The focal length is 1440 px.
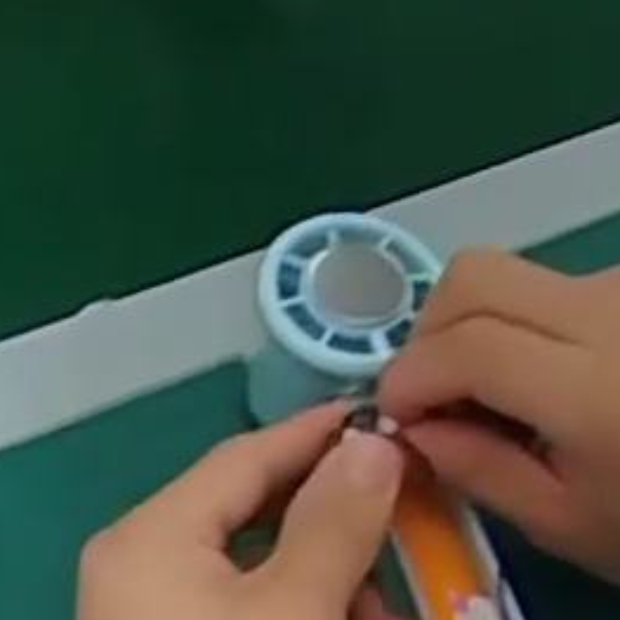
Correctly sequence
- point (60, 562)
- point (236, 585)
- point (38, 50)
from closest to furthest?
point (236, 585) → point (60, 562) → point (38, 50)

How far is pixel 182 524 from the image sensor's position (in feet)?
1.146

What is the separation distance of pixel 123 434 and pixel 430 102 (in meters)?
0.787

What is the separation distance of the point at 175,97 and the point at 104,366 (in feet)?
1.974

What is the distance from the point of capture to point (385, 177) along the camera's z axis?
125.8 cm

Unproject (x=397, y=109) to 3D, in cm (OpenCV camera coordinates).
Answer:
(7.1, -16.3, 118.1)

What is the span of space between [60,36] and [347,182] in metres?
0.365

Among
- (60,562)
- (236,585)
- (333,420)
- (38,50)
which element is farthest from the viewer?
(38,50)

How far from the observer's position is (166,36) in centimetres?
99.0

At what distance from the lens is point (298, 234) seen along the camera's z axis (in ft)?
1.407

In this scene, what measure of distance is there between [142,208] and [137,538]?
2.753ft

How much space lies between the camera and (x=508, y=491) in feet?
1.267

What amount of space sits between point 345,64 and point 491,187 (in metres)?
0.563

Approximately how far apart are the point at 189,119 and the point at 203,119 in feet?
0.038

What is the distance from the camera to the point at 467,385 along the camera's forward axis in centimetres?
37.5

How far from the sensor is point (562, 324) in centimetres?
37.7

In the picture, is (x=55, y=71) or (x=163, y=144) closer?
(x=55, y=71)

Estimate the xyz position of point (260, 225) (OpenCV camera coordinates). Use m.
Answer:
(-0.043, -0.073, 1.233)

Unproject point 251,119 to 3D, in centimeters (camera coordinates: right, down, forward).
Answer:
(-4.6, -14.8, 111.7)

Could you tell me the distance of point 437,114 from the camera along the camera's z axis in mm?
1213

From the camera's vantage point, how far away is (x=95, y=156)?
108.8cm

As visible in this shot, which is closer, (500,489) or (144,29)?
(500,489)

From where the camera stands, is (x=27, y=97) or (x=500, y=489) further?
(x=27, y=97)
